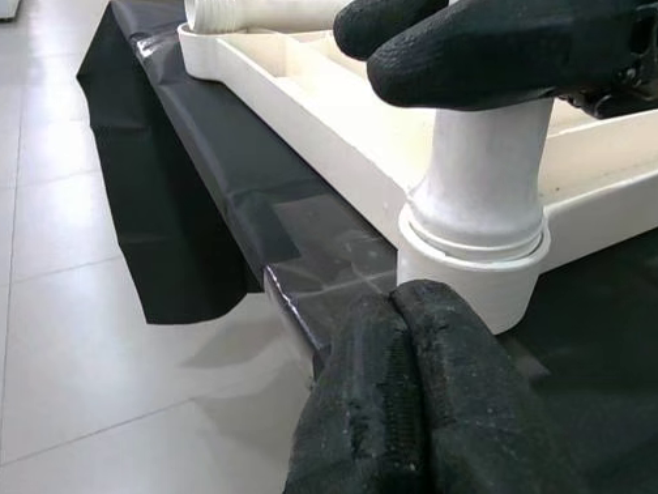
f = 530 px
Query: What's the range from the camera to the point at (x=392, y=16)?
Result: 159 mm
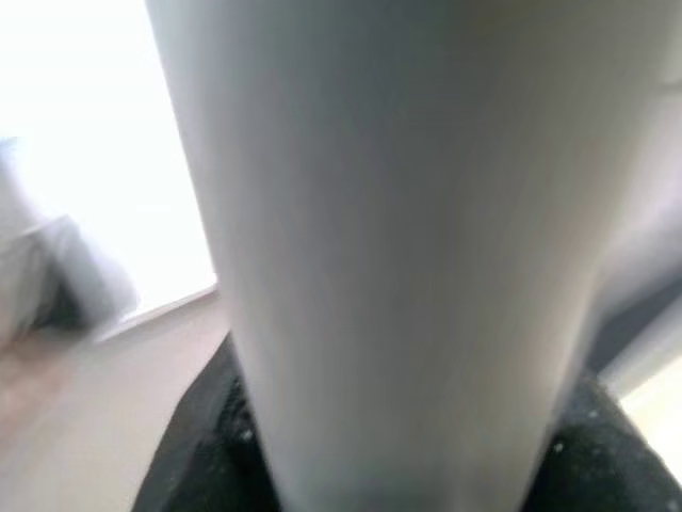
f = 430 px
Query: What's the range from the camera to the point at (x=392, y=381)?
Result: 55 mm
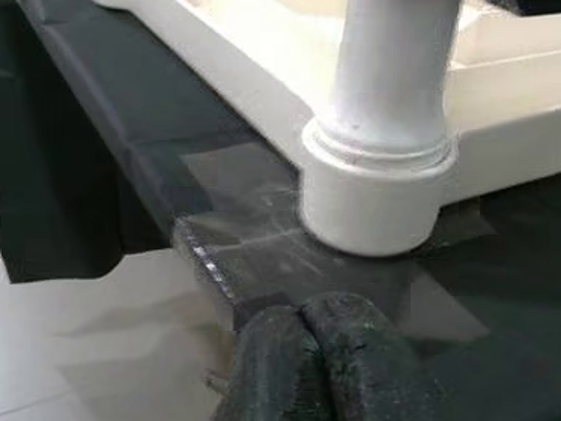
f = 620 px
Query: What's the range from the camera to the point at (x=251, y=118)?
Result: 285 mm
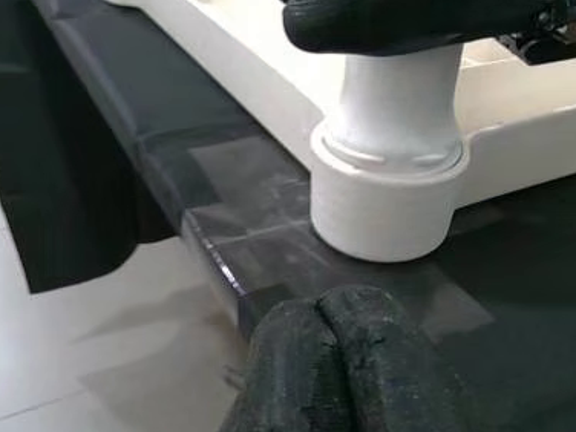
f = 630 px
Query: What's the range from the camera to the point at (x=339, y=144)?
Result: 199 mm
